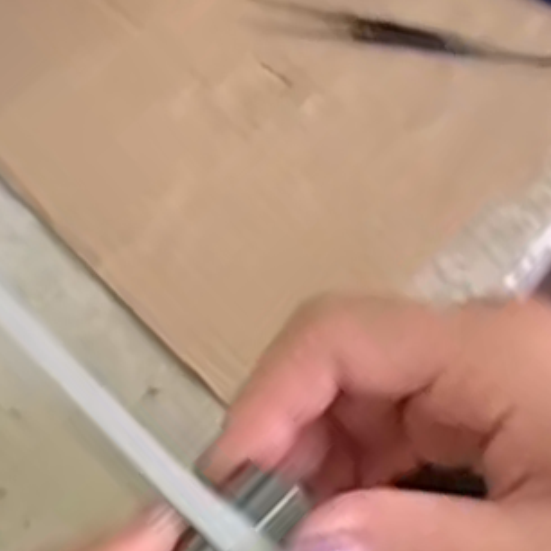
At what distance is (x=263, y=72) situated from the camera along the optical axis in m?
0.442

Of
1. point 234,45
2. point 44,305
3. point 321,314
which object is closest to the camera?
point 321,314

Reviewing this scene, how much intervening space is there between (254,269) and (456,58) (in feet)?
0.425

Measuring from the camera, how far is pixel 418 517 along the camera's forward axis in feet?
0.686

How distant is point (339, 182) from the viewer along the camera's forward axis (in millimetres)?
414

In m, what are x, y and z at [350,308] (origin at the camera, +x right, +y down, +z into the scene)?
(0.016, 0.007, 0.228)

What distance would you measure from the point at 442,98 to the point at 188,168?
0.106 metres

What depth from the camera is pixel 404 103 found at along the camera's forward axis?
0.430m

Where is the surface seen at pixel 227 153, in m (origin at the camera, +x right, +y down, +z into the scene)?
(-0.018, -0.047, 0.421)

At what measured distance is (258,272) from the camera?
0.391m

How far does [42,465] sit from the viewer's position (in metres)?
0.357

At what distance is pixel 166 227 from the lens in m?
0.400

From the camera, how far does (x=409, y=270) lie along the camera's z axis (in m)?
0.394

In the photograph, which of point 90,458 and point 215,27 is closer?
point 90,458

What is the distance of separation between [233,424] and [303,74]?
0.243 meters

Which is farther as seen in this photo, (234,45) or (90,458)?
(234,45)

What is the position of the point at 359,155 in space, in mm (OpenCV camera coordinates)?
(33, -47, 420)

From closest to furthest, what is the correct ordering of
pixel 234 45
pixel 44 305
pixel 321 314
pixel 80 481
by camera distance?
pixel 321 314 < pixel 80 481 < pixel 44 305 < pixel 234 45

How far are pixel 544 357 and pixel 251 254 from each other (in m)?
0.188

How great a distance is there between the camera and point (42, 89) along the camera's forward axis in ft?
1.409

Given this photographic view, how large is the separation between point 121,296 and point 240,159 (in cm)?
7.3

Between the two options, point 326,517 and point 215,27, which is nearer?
point 326,517
